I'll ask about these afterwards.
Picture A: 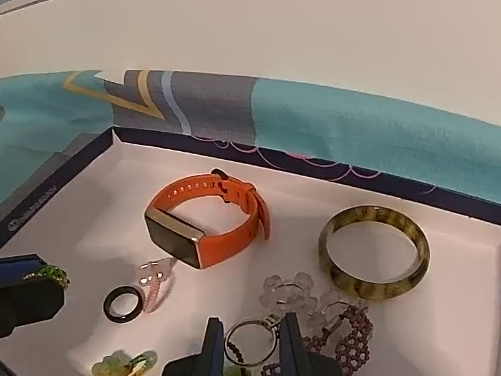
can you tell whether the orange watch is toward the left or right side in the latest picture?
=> Left
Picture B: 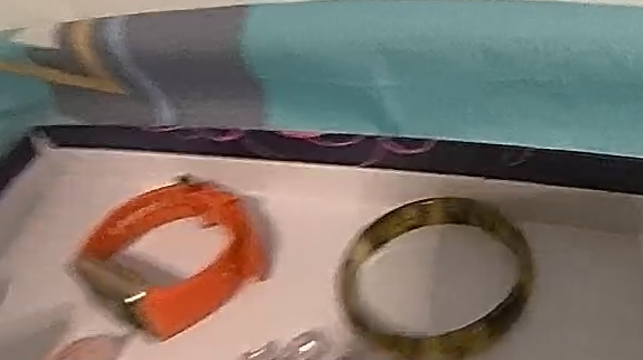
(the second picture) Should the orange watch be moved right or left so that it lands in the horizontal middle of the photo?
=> Right
